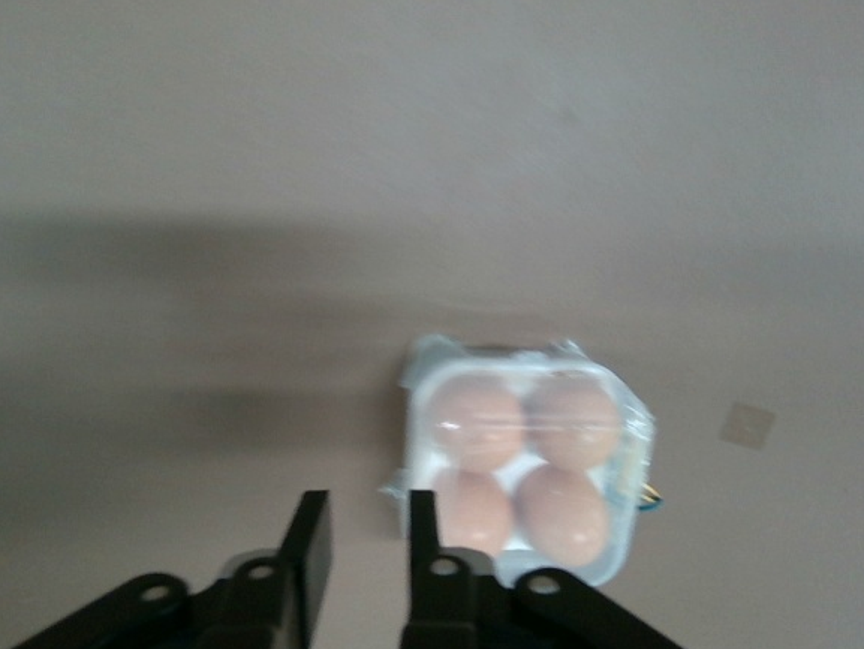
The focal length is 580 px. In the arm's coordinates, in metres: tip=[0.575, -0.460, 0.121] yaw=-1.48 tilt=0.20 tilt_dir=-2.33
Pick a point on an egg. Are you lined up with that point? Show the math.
Egg: pixel (470, 514)
Where the gripper would land: (350, 371)
Gap right in the image: about 0.048 m
Gap up in the image: about -0.051 m
Image right, in the arm's axes = (cos(yaw), sin(yaw)) = (cos(-1.48), sin(-1.48)) = (0.091, -0.996)
Image up, in the arm's axes = (-sin(yaw), cos(yaw)) = (0.996, 0.091)
Move = gap right * image right + gap up * image up = 0.048 * (0.091, -0.996) + (-0.051) * (0.996, 0.091) = (-0.046, -0.052) m
Goal = tip + move = (0.575, -0.460) + (-0.046, -0.052) = (0.529, -0.512) m
Distance to move = sqrt((-0.046)^2 + (-0.052)^2) = 0.069 m
Lined up (within 0.02 m)? 0.069 >= 0.02, so no
